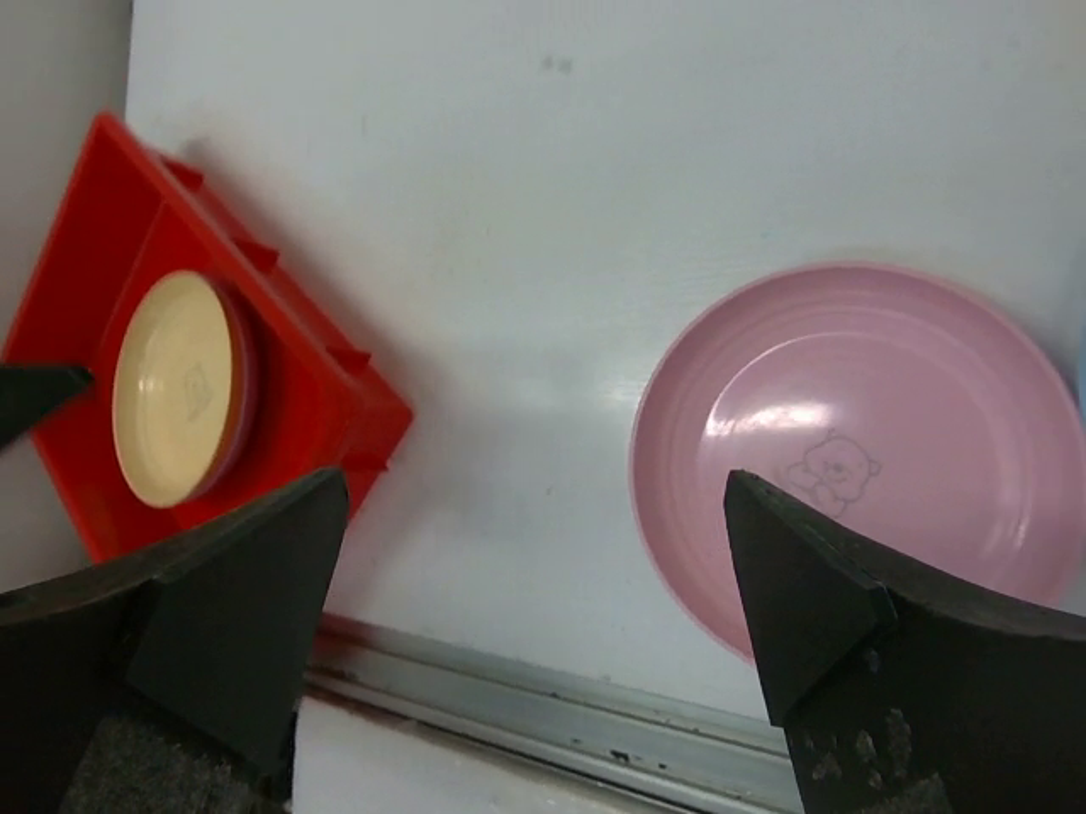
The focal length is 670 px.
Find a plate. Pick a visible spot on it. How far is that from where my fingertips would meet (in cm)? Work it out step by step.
Where the fingertips would meet: at (532, 487), depth ~ 14.9 cm
Plate: at (182, 382), depth ~ 58.8 cm
Forward = object depth - fingertip depth = 58.8 - 14.9 = 43.9 cm
Right of the fingertips ~ -32.8 cm
Down from the fingertips ~ -3.7 cm
Total distance = sqrt(forward**2 + right**2 + down**2) = sqrt(43.9**2 + (-32.8)**2 + (-3.7)**2) = 54.9 cm
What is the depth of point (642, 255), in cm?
39.1
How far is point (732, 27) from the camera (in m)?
0.37
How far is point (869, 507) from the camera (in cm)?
32.1
